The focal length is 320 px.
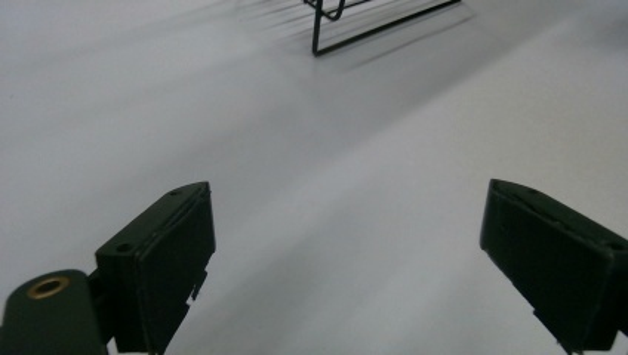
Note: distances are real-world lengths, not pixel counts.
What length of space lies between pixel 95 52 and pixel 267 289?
0.203 meters

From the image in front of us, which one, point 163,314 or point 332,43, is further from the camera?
point 332,43

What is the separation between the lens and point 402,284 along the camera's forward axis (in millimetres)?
148

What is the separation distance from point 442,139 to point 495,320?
10.8cm

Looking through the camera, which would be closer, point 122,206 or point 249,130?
point 122,206

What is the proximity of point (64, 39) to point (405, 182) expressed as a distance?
9.90 inches

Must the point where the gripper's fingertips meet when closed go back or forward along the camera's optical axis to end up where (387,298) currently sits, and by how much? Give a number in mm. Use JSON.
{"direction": "forward", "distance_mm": 31}

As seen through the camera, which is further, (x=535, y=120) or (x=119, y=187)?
(x=535, y=120)

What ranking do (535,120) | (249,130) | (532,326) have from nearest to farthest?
(532,326) → (249,130) → (535,120)

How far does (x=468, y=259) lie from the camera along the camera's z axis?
0.159 metres

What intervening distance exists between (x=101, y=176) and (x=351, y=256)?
13.3cm

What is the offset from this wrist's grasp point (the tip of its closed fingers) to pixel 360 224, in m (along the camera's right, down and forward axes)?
(0.014, 0.016, 0.051)

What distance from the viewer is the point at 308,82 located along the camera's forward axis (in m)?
0.225

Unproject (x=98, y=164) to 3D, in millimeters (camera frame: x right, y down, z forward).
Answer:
(-113, -7, 168)

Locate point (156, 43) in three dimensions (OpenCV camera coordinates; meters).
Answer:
(-0.115, -0.097, 0.232)

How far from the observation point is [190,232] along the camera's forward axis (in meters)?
0.077

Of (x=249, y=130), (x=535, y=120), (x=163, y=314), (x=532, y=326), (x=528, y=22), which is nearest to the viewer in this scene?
(x=163, y=314)

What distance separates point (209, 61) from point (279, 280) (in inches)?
6.41

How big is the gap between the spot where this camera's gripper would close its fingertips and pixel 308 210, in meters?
0.054

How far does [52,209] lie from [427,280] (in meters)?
0.180

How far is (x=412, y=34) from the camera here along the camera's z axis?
27.7cm

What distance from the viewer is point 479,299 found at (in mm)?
149

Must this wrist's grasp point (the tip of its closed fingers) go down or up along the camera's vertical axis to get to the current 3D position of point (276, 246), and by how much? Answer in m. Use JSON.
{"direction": "down", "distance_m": 0.025}

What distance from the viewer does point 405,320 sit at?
139mm

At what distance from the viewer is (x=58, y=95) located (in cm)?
19.3

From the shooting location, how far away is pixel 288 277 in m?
0.145

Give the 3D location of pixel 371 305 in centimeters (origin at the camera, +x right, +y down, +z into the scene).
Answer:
(2.5, 5.6, 14.2)
